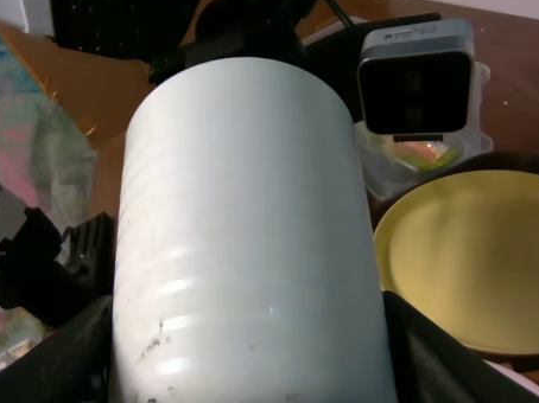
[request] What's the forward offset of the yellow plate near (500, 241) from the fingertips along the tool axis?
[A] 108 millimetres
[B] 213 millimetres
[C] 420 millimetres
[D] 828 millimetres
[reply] B
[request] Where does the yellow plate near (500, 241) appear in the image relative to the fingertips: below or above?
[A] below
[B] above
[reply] B
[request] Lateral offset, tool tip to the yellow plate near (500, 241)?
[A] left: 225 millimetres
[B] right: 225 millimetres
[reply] B
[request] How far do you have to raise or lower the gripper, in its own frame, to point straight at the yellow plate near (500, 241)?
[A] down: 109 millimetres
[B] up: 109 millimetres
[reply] A
